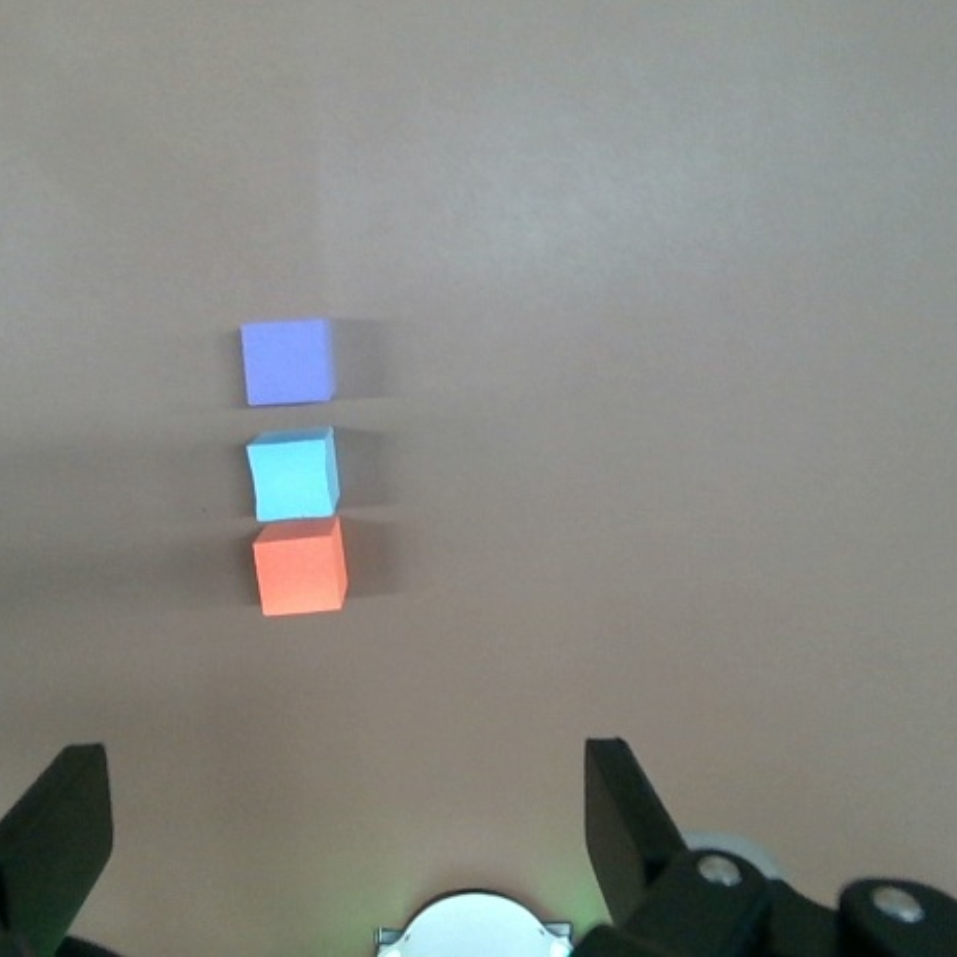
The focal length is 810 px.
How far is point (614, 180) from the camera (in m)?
0.623
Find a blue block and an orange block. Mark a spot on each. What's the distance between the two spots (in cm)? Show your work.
Blue block: at (297, 482), depth ≈ 62.2 cm
Orange block: at (297, 551), depth ≈ 62.8 cm
Offset in the image plane ≈ 5.4 cm
Depth offset = 62.8 - 62.2 = 0.6 cm
Straight-line distance = √(offset in the image plane² + depth offset²) = √(5.4² + 0.6²) = 5.4 cm
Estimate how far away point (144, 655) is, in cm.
72.1
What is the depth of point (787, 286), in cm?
63.5
